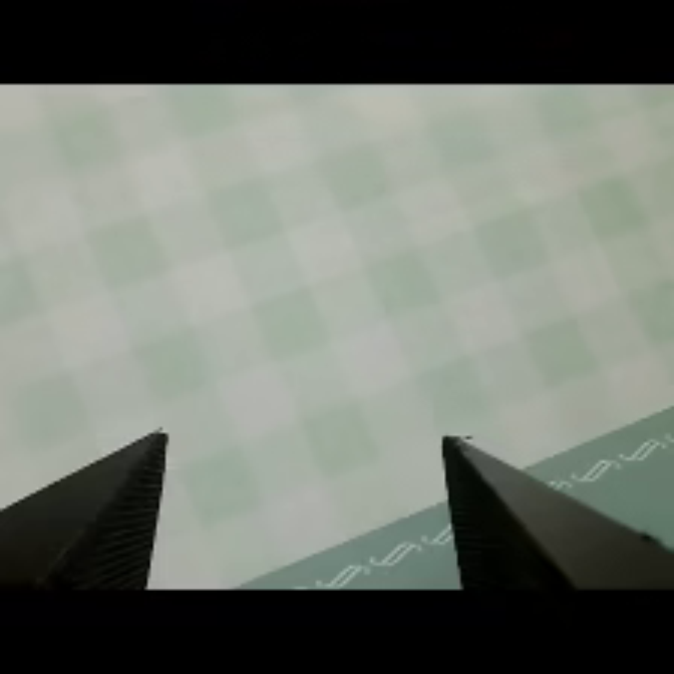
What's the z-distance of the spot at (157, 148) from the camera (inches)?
18
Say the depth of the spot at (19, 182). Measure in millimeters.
439
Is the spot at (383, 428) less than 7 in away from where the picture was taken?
nope
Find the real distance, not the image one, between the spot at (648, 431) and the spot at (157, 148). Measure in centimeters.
36
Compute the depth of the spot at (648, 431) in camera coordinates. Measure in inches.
18
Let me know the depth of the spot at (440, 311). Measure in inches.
18
